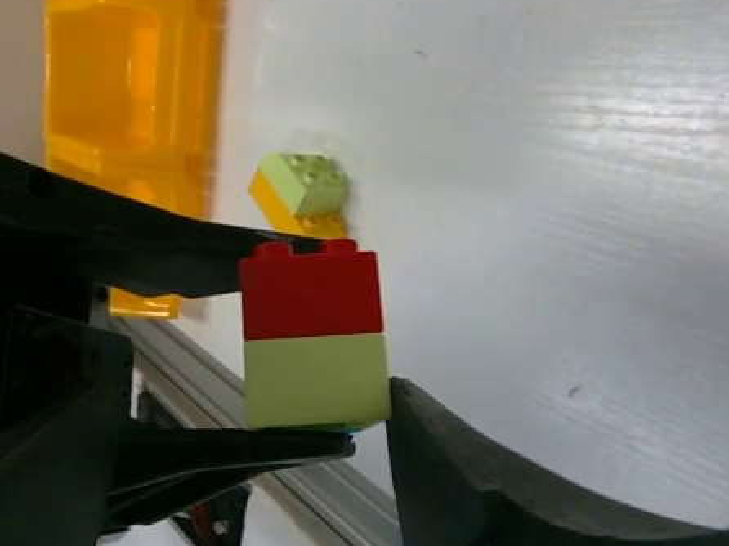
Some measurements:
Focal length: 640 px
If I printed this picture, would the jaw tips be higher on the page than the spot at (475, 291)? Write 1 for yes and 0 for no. 0
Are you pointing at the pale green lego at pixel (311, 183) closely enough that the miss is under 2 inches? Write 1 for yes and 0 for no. 0
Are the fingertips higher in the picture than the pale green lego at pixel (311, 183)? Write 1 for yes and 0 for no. 0
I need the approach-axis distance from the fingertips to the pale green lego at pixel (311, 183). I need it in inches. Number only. 8.1
